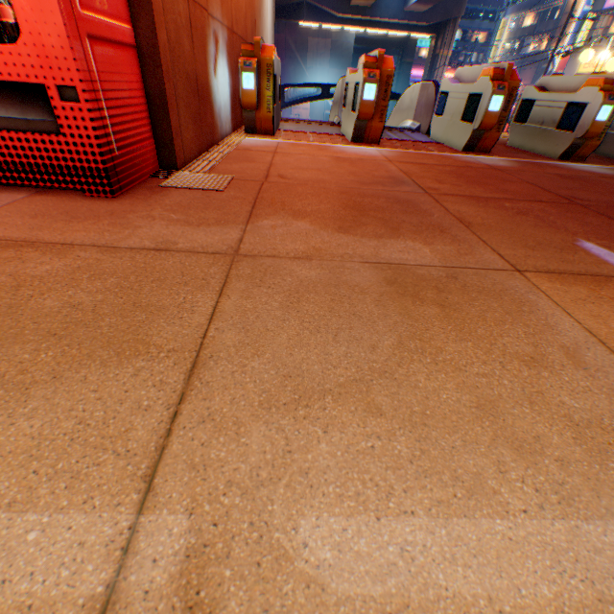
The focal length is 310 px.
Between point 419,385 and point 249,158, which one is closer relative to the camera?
point 419,385

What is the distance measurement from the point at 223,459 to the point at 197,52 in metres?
3.93

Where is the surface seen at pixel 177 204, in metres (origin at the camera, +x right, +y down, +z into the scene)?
(-0.90, -0.71, 2.13)

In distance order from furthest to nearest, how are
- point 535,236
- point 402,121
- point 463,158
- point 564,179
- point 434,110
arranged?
point 402,121 → point 434,110 → point 463,158 → point 564,179 → point 535,236

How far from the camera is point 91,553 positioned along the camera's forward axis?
0.57m

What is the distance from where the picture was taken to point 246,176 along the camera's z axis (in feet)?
9.57

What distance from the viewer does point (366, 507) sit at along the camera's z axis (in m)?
0.67

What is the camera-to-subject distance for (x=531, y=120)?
6023 mm

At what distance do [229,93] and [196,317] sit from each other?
4.87 metres

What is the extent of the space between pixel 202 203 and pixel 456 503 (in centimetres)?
219

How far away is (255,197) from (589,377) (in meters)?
2.22

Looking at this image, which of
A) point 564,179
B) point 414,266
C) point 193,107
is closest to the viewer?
point 414,266

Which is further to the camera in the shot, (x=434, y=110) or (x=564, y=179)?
(x=434, y=110)

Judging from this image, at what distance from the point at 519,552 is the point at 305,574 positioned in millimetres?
436

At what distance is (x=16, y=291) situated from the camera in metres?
1.20

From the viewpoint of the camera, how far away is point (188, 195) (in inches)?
91.4

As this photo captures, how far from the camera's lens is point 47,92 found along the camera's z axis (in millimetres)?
1849

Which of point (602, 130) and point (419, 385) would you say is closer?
point (419, 385)

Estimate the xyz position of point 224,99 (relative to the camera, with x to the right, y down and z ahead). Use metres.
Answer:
(-1.17, -2.97, 4.39)

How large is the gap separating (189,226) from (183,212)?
26cm

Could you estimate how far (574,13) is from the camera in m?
34.7

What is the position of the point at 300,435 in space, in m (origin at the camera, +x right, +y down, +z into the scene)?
(-0.02, 0.33, 0.79)

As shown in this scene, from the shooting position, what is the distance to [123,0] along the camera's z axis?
2.11 meters
